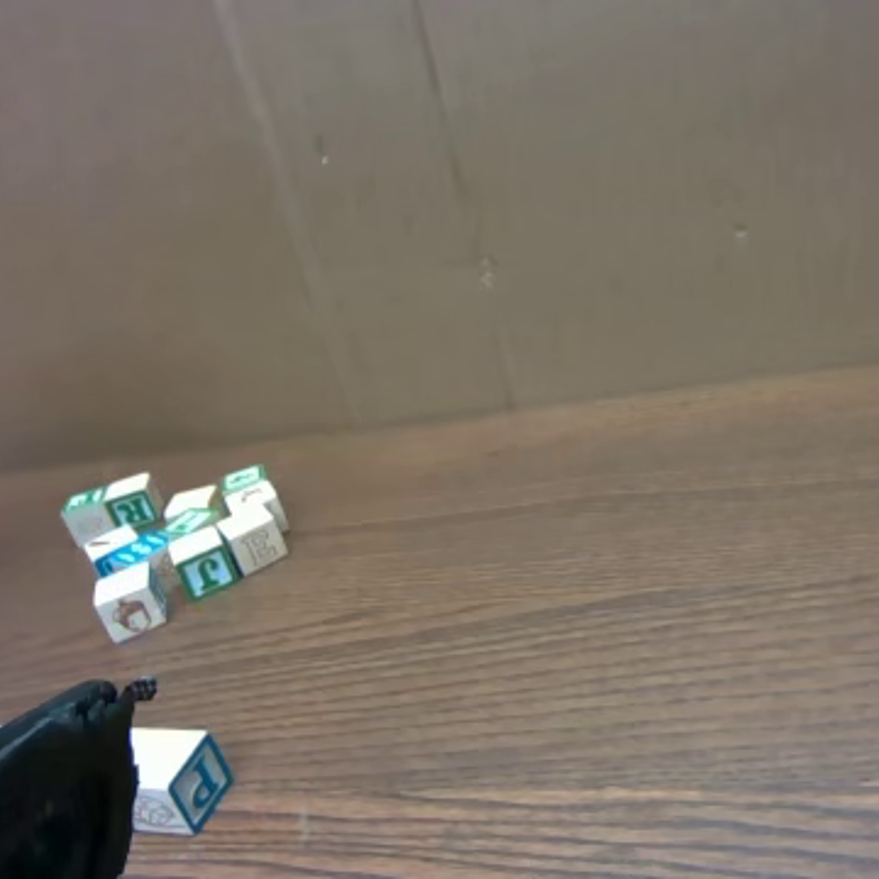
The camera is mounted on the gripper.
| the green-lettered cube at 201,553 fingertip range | 44.1 centimetres |
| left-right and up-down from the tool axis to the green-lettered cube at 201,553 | left: 21.4 centimetres; down: 19.3 centimetres |
